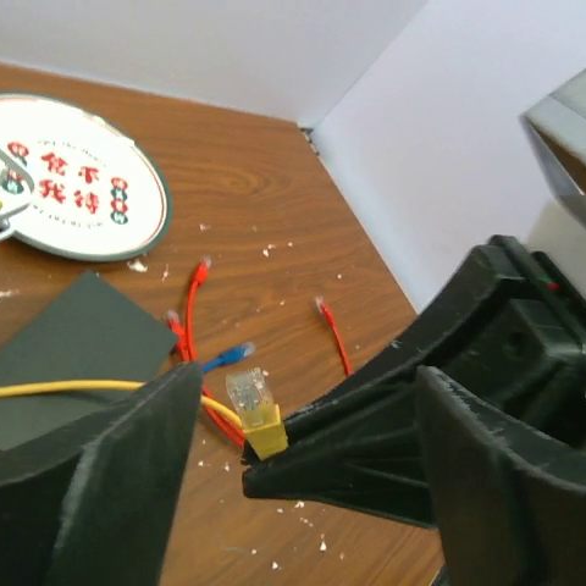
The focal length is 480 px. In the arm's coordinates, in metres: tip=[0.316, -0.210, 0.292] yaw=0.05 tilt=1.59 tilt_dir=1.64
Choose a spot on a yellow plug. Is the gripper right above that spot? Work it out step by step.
Yellow plug: pixel (255, 408)
Spot straight below the gripper: (267, 404)
Offset right in the image ≈ -0.003 m
Offset up in the image ≈ -0.002 m
Image right, in the arm's axes = (cos(yaw), sin(yaw)) = (cos(0.05), sin(0.05)) = (0.999, 0.050)
Image up, in the arm's axes = (-sin(yaw), cos(yaw)) = (-0.050, 0.999)
Move = offset right × image right + offset up × image up = -0.003 × (0.999, 0.050) + (-0.002) × (-0.050, 0.999) = (-0.003, -0.002) m
Goal = tip + move = (0.316, -0.210) + (-0.003, -0.002) = (0.313, -0.212) m
Distance to move = √((-0.003)² + (-0.002)²) = 0.004 m
Lined up (within 0.02 m)? 0.004 < 0.02, so yes
